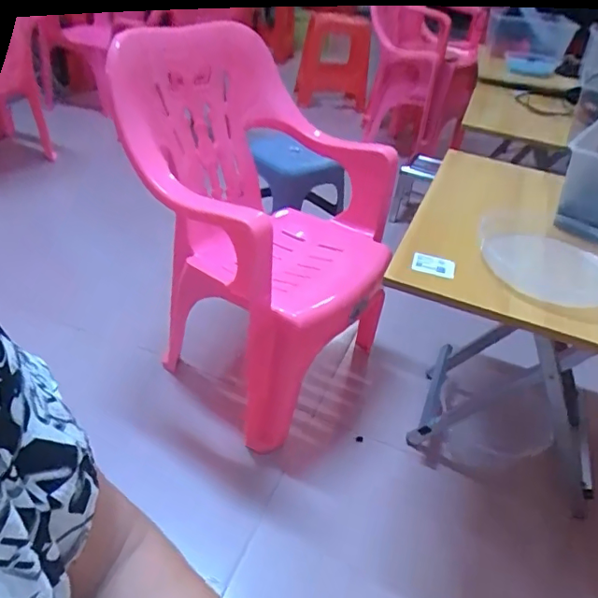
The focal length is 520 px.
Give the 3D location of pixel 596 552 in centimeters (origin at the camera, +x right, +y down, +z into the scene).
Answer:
(53.6, 45.7, 94.5)

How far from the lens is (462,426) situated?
1110 mm

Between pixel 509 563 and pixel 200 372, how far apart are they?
2.554 ft

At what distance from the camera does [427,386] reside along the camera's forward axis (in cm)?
129.5

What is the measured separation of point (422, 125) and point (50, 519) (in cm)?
262.4

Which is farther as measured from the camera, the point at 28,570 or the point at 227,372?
the point at 227,372

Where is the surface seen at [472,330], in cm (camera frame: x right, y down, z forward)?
(39.1, 7.1, 118.3)

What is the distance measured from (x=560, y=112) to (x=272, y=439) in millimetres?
1210

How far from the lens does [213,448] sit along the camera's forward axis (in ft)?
3.65

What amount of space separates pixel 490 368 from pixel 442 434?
8.69 inches

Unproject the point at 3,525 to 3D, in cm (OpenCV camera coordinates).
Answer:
(-12.3, 9.4, 21.8)

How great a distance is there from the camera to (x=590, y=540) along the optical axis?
0.96 m

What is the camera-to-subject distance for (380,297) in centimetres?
119.9

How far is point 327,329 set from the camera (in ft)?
3.39

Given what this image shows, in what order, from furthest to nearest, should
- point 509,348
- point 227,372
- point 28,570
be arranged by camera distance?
point 227,372 > point 509,348 > point 28,570

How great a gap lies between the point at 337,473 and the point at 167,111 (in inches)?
33.14

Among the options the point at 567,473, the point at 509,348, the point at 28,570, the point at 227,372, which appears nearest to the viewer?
the point at 28,570

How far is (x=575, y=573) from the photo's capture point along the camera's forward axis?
955mm

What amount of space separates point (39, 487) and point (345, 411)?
99.1cm

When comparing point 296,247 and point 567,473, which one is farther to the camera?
point 296,247

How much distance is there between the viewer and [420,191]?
192.0cm

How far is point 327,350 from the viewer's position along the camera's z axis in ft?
4.27

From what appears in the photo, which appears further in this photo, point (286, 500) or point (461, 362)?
point (461, 362)
